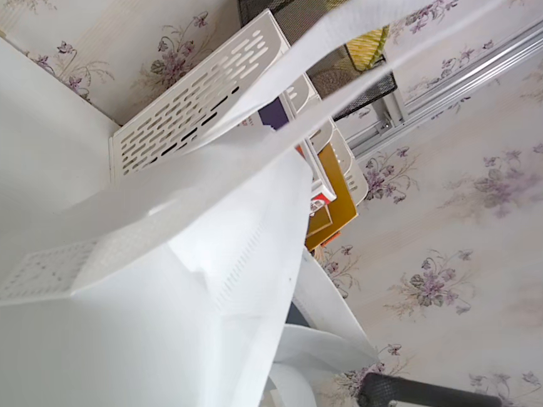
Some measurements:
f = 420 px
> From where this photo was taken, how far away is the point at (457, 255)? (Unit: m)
~0.880 m
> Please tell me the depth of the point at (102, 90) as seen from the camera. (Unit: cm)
~64.8 cm
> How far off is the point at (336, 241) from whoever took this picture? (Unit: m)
~0.978 m
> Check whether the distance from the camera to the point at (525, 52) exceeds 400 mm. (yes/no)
yes
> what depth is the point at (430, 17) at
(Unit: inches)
~31.6 in
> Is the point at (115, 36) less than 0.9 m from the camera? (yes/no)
yes
